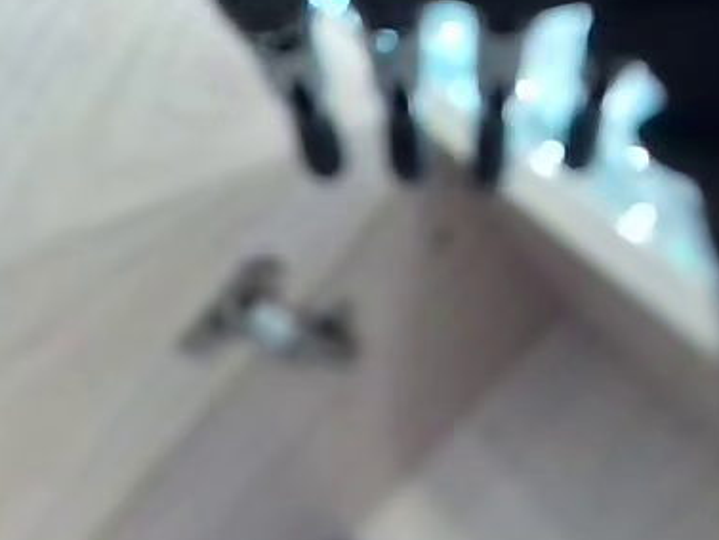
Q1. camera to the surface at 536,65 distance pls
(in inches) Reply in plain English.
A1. Measured from the camera, the surface at 536,65 is 8.3 inches away.

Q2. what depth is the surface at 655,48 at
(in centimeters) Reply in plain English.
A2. Relative to the camera, the surface at 655,48 sits at a depth of 8.4 centimeters.

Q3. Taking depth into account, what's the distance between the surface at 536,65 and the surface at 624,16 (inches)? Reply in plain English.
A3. Measured in 3D, the distance from the surface at 536,65 to the surface at 624,16 is 5.3 inches.

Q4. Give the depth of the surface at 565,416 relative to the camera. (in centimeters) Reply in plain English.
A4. The camera is separated from the surface at 565,416 by 46.8 centimeters.

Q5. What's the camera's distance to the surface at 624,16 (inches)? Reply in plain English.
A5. The surface at 624,16 is at a depth of 3.3 inches.

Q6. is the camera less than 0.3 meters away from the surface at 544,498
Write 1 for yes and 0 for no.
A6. 0

